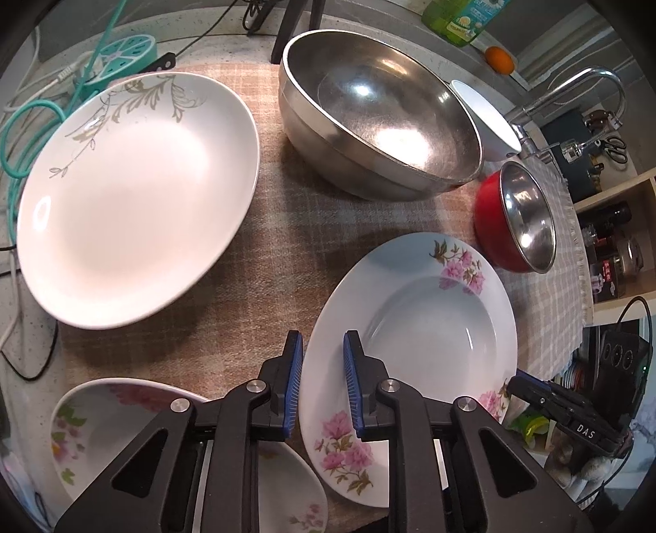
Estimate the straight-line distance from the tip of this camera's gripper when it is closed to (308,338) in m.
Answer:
0.019

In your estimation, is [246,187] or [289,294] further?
[289,294]

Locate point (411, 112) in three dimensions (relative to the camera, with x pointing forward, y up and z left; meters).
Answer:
(0.166, 0.129, -0.071)

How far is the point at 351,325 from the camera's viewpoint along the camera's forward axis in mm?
132

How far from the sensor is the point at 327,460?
0.110m

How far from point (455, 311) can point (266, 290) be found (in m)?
0.138

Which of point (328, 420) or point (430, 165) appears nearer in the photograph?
point (328, 420)

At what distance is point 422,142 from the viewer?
0.168 meters

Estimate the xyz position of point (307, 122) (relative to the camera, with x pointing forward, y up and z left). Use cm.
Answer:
(10.3, 7.0, 0.7)

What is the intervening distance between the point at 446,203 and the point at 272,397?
0.212 metres

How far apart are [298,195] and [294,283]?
0.190 feet

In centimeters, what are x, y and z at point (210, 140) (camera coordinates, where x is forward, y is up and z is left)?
(14.4, 9.1, 7.8)

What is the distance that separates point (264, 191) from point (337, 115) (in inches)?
2.90

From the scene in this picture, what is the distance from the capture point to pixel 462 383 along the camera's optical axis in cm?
16.8

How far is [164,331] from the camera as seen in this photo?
0.121 metres

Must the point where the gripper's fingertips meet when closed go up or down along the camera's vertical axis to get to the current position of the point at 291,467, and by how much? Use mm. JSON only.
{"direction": "down", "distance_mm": 66}

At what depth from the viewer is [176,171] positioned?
136mm

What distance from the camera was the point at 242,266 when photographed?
141mm

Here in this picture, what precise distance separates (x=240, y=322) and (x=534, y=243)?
29.0 centimetres

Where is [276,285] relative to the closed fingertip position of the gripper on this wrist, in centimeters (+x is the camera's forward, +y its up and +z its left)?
(1.6, 2.7, 2.7)

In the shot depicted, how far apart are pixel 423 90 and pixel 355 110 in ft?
0.216

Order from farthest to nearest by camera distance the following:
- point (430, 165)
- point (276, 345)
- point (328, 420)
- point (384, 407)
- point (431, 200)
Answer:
point (431, 200), point (430, 165), point (276, 345), point (328, 420), point (384, 407)

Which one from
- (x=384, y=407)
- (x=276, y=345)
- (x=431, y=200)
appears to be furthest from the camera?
(x=431, y=200)

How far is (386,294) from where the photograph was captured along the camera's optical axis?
5.68 inches

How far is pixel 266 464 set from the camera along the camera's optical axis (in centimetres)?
10.5

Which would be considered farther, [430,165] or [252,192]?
[430,165]

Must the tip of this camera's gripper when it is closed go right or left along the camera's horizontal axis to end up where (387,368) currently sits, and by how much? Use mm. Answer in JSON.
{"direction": "right", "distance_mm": 41}
